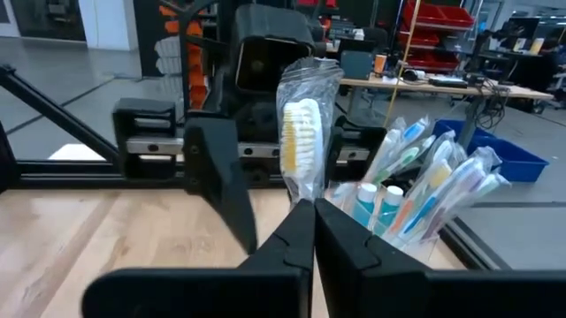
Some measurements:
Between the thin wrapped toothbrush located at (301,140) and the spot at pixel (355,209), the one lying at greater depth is the spot at pixel (355,209).
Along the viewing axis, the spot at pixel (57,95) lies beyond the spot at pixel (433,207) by 287 cm.
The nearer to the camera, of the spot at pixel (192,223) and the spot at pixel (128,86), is the spot at pixel (192,223).
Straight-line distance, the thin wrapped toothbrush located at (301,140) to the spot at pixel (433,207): 29 cm.
